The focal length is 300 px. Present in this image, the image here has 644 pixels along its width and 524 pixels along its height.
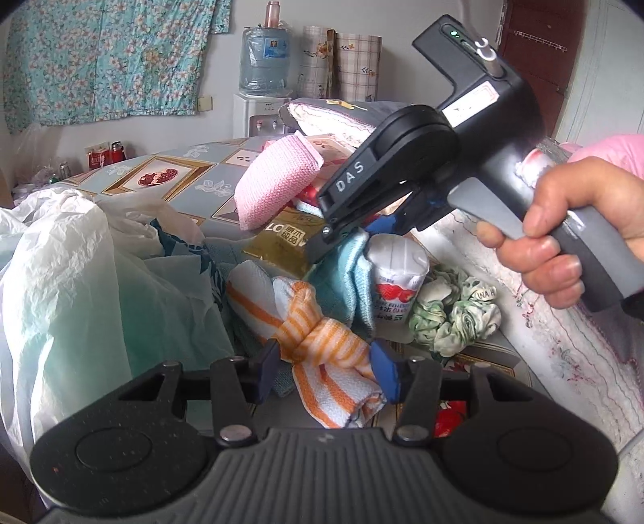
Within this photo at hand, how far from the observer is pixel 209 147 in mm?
480

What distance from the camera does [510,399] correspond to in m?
0.07

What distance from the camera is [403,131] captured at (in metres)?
0.13

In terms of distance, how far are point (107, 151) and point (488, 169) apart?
71.78 inches

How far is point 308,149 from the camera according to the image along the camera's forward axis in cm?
29.4

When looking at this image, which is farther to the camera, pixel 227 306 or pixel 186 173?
pixel 186 173

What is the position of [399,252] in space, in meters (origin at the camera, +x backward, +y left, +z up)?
(-0.207, -0.052, 0.016)

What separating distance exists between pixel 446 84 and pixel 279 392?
255.8 centimetres

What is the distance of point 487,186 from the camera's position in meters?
0.15

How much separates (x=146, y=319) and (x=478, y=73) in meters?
0.21

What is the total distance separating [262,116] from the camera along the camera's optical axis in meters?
1.40

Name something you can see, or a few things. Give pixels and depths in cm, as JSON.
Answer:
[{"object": "green-white scrunched cloth", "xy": [455, 310], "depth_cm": 21.4}, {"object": "strawberry-print roll", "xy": [396, 273], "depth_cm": 19.7}, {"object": "folded quilt", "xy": [564, 342], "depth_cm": 20.1}]

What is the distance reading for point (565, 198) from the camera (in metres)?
0.11

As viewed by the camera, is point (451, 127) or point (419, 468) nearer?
point (419, 468)

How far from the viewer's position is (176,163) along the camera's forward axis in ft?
1.42

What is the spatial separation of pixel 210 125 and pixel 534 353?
5.984 feet

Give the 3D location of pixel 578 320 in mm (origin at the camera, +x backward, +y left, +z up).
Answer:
(-200, -228, -41)

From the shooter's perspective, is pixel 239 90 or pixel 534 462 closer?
pixel 534 462
